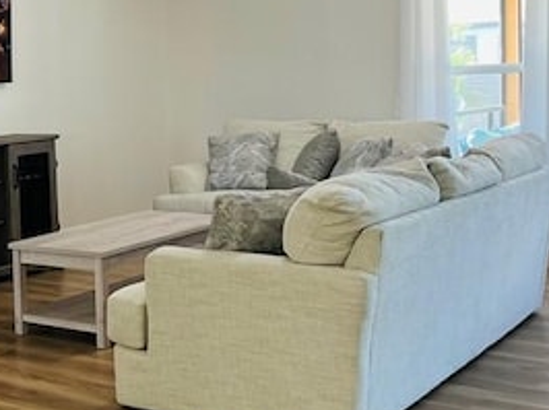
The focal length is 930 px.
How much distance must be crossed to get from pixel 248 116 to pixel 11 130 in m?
2.06

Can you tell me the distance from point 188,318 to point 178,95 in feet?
15.7

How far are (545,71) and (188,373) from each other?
12.9 feet

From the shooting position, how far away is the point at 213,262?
320 cm

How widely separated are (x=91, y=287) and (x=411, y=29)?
2935 millimetres

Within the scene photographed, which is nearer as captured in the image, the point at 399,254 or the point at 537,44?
the point at 399,254

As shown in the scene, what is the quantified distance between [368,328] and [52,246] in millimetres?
1883

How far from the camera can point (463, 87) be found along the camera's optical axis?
22.8 ft

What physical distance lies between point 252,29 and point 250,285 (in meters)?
4.60

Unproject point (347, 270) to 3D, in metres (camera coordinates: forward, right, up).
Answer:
(3.02, 0.23, -0.21)

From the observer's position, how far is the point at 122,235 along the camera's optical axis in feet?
15.1

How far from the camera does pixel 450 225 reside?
3.53 meters

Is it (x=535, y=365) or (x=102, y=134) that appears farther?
(x=102, y=134)

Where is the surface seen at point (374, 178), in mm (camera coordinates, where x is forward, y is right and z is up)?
(3246, 338, 95)

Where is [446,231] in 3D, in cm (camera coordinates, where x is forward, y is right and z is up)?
(349, 62, -9)

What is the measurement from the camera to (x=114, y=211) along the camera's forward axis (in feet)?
24.0

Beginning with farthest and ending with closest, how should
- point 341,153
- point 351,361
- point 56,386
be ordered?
point 341,153, point 56,386, point 351,361

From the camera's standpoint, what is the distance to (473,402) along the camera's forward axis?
11.9 feet

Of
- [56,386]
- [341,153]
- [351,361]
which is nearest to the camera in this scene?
[351,361]

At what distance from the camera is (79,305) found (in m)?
4.72

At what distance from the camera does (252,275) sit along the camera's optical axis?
124 inches

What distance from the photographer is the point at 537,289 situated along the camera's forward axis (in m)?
4.79
